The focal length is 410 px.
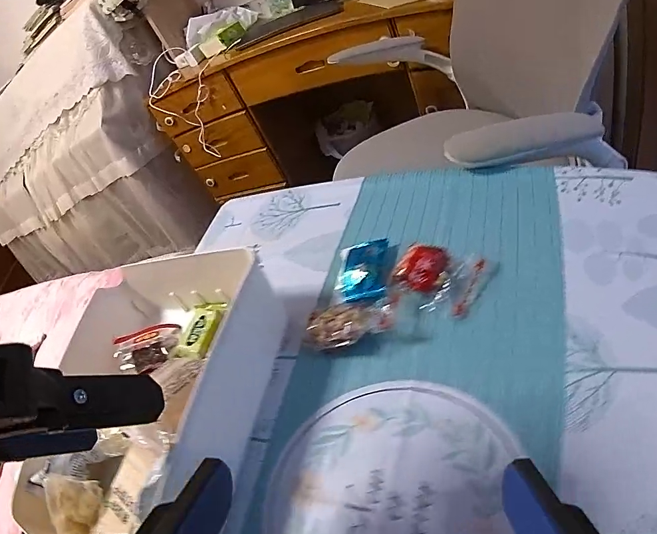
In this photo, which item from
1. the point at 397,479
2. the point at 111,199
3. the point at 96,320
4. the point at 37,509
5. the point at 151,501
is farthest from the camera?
the point at 111,199

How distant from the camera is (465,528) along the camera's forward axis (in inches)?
8.48

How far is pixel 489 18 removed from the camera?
0.653 m

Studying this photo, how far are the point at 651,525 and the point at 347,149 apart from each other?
1.480 m

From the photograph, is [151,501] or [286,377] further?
[286,377]

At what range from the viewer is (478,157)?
1.384 feet

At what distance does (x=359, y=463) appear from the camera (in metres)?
0.276

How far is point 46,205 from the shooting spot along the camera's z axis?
1.533m

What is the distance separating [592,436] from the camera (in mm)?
221

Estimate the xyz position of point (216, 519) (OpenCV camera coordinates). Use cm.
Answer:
(-3.3, 6.8, 9.5)

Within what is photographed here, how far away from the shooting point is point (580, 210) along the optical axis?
0.355 metres

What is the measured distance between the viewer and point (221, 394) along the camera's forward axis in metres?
0.292

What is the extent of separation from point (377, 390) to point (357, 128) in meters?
1.358

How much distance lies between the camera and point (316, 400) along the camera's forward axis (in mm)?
327

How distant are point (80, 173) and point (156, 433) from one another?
1.491 m

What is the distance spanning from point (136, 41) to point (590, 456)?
5.488 ft

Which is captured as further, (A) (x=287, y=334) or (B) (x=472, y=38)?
(B) (x=472, y=38)

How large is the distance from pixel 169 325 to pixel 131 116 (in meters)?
1.165

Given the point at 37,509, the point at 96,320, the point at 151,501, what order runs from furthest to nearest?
the point at 96,320, the point at 37,509, the point at 151,501

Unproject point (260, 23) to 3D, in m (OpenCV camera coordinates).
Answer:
(-0.256, -0.882, 1.256)

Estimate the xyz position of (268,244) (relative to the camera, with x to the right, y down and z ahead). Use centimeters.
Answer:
(-7.3, -2.9, 49.5)

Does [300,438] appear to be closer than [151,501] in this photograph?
No

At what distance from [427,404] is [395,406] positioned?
25 mm
